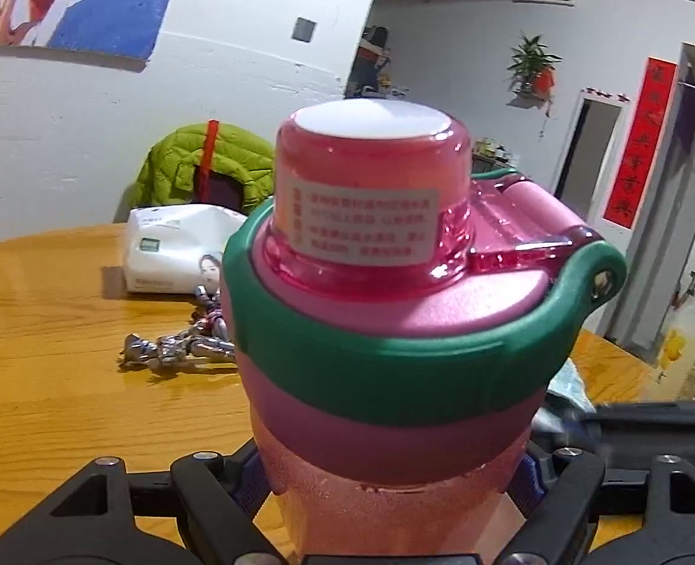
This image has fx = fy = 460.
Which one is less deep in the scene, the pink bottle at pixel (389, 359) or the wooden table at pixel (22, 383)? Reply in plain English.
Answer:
Measured from the camera, the closer of the pink bottle at pixel (389, 359) and the wooden table at pixel (22, 383) is the pink bottle.
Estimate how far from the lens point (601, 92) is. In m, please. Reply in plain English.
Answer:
The image puts point (601, 92) at a depth of 2.31m.
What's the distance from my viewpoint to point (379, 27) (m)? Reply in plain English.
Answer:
The distance between the camera and point (379, 27) comes out to 3.53m.
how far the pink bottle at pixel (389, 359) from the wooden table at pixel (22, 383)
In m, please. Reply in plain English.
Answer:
The 3D distance between the pink bottle at pixel (389, 359) and the wooden table at pixel (22, 383) comes to 0.29m.
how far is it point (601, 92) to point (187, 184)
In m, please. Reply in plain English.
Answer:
The actual distance between point (601, 92) and point (187, 184) is close to 2.42m.
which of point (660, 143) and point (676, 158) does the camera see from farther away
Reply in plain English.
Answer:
Between point (676, 158) and point (660, 143), the one that lies farther from the camera is point (676, 158).
